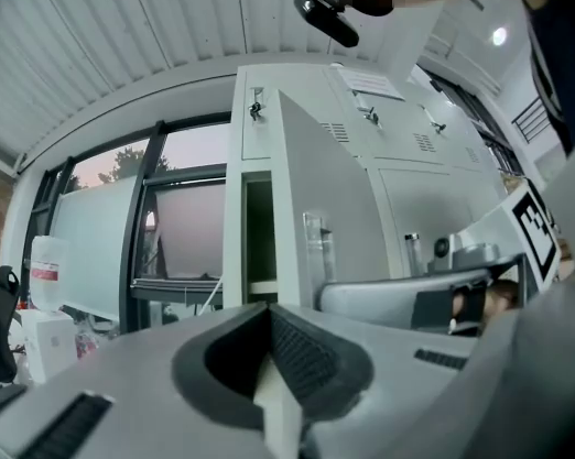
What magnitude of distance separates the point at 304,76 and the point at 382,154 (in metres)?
0.355

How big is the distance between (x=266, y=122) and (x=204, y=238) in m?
0.948

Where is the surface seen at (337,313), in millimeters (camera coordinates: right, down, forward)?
(30, 50, 93)

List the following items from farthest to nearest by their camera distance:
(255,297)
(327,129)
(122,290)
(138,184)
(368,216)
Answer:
(138,184), (122,290), (327,129), (255,297), (368,216)

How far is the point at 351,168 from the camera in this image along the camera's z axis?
0.250 metres

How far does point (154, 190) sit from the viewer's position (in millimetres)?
1064

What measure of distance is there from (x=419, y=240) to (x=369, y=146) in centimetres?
23.1

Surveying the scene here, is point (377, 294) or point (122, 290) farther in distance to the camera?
point (122, 290)

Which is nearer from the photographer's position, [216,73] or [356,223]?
[356,223]

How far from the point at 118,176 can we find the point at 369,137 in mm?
1936

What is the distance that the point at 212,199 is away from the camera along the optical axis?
1114 millimetres

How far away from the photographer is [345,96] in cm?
39.3

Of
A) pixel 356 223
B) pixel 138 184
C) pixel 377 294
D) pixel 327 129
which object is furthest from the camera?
pixel 138 184

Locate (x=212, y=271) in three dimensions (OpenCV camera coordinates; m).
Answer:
(-0.502, 0.287, 1.034)

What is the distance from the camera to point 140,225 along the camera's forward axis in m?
0.938

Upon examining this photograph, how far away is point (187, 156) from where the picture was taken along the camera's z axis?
119.5cm

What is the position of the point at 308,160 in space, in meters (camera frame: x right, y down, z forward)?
(0.021, -0.066, 0.151)

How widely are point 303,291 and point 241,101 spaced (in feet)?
1.551

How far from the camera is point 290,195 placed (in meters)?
0.117

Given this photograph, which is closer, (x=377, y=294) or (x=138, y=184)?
(x=377, y=294)

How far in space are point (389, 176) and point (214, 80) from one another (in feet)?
5.001

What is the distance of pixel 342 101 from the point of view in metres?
0.384

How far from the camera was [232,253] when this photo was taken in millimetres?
261
